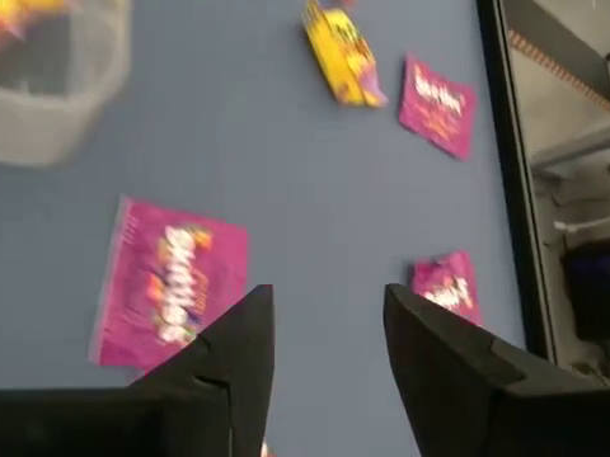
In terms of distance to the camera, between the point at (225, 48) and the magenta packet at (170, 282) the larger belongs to the point at (225, 48).
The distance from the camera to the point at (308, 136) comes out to 28.3 cm.
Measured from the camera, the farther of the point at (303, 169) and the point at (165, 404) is the point at (303, 169).
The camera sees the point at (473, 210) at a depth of 37.8 cm.
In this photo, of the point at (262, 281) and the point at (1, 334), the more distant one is the point at (262, 281).
